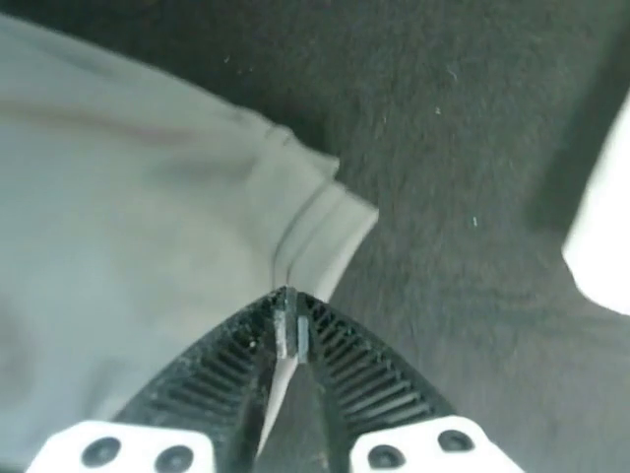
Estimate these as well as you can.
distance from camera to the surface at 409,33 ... 16.3 centimeters
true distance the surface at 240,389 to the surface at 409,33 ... 13.9 centimeters
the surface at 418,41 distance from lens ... 16.4 centimeters
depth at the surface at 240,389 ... 8.1 centimeters
